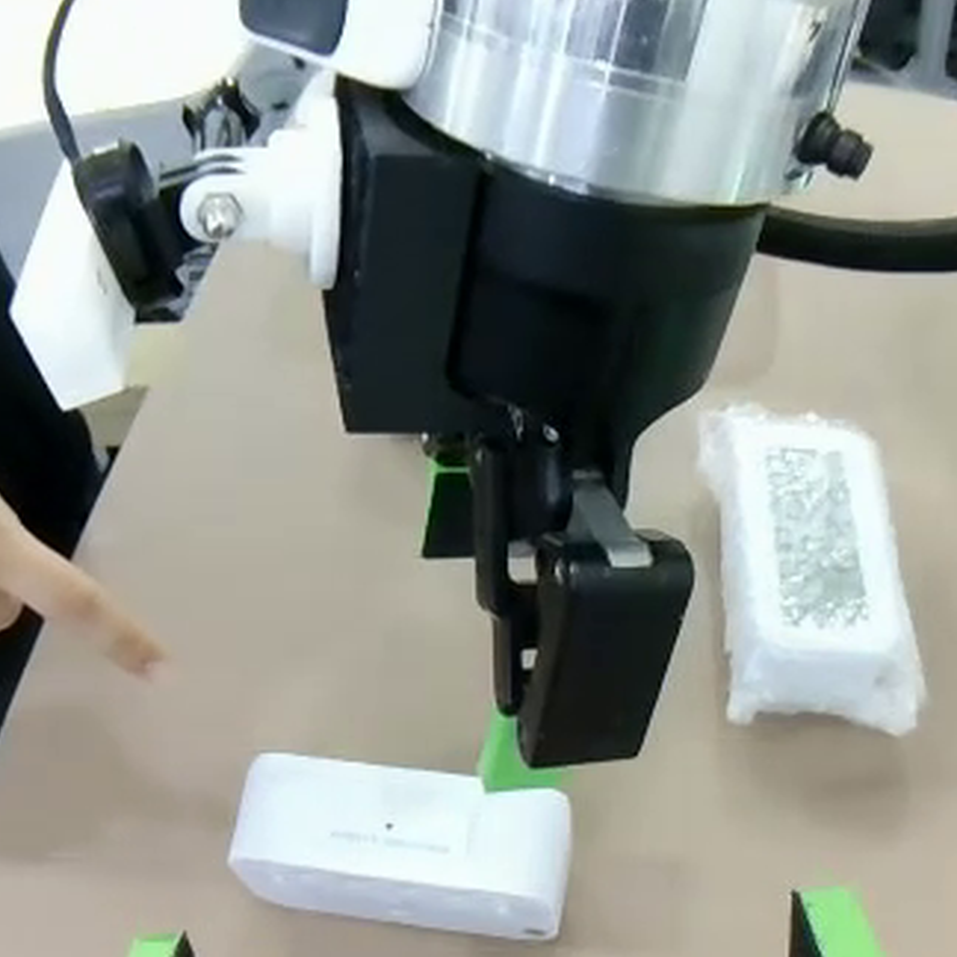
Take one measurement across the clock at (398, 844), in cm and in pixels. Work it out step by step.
Physical size ~ 13.3 cm
Edges: (238, 821), (569, 869)
Size in the image = sqrt((569 - 238)**2 + (869 - 821)**2) = 334 px
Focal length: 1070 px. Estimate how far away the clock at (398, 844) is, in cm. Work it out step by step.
Distance = focal length * physical size / size in the image = 1070 * 13.3 / 334 = 42.6 cm
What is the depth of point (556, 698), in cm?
22.7
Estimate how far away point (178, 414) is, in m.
0.653
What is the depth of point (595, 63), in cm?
15.7
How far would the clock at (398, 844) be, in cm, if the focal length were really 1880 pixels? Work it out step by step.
Distance = focal length * physical size / size in the image = 1880 * 13.3 / 334 = 74.9 cm
